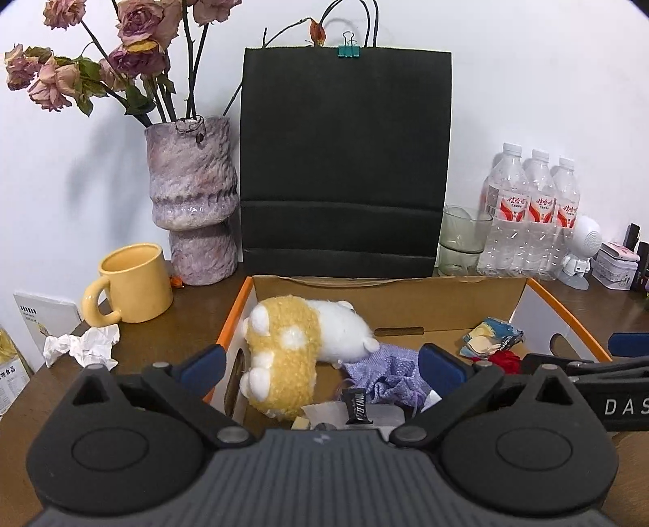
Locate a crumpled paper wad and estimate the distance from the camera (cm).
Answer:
(81, 344), 26.4 cm

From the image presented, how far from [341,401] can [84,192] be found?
653 millimetres

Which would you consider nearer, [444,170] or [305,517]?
[305,517]

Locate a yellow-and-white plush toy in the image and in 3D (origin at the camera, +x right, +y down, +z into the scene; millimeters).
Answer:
(300, 344), at (-17, 56, 228)

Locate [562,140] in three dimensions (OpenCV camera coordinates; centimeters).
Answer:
(43.7, -23.9, 38.4)

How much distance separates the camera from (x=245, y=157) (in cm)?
34.4

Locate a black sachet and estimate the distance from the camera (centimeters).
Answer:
(357, 408), 18.4 centimeters

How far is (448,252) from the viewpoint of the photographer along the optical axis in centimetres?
44.2

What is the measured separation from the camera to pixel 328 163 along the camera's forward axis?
1.132ft

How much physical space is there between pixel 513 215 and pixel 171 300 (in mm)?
527

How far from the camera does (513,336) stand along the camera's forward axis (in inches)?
10.92

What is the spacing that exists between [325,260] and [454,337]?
189 millimetres

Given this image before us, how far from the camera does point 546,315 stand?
0.27 m

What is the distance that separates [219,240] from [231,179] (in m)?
0.09

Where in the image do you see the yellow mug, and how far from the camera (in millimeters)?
(129, 284), 317 millimeters

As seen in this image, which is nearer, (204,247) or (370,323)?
(370,323)

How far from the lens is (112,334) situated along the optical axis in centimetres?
29.5

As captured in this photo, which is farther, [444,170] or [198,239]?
[198,239]

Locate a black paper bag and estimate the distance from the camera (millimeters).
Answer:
(344, 162), 343 millimeters

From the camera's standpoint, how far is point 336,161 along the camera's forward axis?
34.4 centimetres

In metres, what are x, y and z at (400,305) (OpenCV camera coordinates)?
(0.084, 0.036, 0.321)

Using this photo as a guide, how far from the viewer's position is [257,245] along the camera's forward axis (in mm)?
391
